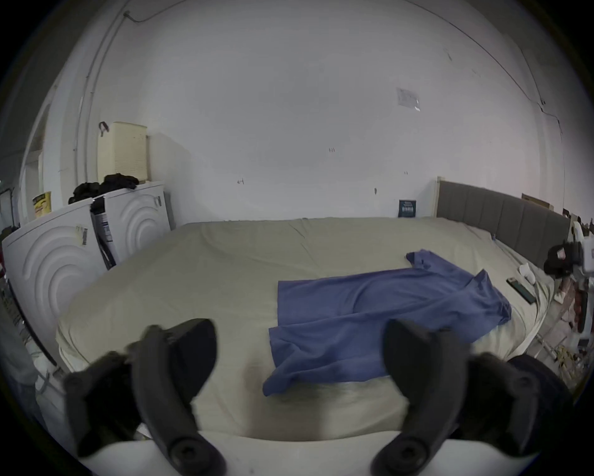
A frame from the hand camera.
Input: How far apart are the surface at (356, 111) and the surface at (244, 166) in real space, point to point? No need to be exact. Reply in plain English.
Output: The direct distance between the surface at (356, 111) and the surface at (244, 166) works out to 35 in.
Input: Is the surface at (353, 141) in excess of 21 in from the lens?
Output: yes
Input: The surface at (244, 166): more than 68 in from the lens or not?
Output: no
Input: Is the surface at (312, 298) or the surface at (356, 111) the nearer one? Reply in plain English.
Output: Of the surface at (312, 298) and the surface at (356, 111), the one in front from the camera's view is the surface at (312, 298).
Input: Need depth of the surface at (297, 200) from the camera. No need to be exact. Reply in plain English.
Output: From the lens, the surface at (297, 200) is about 49 in away.
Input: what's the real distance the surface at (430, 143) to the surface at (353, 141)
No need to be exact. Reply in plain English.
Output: The actual distance between the surface at (430, 143) and the surface at (353, 141) is close to 29 in.
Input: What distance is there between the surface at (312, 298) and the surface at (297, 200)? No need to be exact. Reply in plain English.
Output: Going straight from the surface at (312, 298) to the surface at (297, 200) covers 36 in.
